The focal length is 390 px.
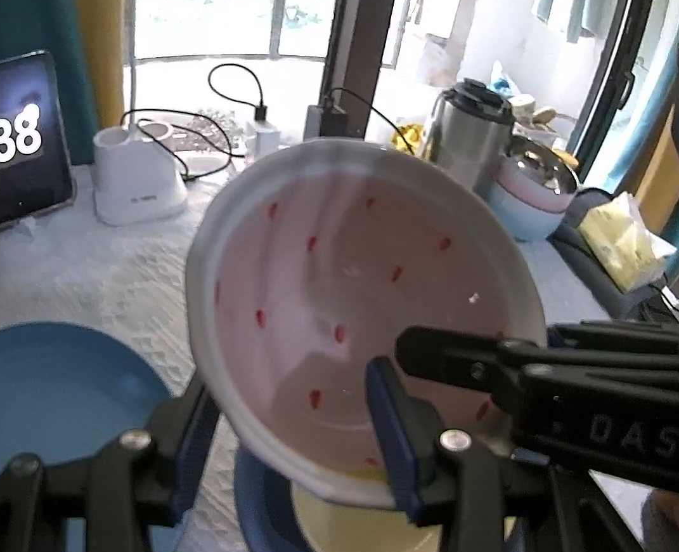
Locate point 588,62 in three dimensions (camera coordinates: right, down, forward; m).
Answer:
(1.445, -1.165, 1.608)

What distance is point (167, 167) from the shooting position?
37.5cm

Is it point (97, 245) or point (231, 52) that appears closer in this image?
point (97, 245)

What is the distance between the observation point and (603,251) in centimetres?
42.7

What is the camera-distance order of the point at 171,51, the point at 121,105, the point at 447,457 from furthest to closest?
the point at 171,51 > the point at 121,105 > the point at 447,457

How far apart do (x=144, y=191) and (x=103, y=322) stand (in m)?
0.168

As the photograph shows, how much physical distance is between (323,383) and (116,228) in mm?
303

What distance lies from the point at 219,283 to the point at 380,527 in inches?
7.12

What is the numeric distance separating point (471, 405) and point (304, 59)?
6.896 ft

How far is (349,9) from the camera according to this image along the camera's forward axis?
0.481 metres

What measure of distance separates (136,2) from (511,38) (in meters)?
2.150

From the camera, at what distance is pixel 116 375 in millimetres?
214

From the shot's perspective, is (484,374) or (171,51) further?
(171,51)

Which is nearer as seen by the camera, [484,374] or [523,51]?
[484,374]

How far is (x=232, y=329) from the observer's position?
0.116 m

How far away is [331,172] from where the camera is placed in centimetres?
14.0

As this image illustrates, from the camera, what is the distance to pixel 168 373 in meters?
0.248

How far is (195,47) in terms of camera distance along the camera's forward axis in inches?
62.85

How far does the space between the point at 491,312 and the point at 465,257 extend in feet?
0.078

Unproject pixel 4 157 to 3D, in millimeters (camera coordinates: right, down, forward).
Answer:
(-332, -121, 267)

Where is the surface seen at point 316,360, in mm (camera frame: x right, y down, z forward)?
(-8, 32, 144)

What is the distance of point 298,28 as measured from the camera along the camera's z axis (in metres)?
1.722

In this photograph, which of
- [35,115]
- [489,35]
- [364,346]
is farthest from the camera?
[489,35]
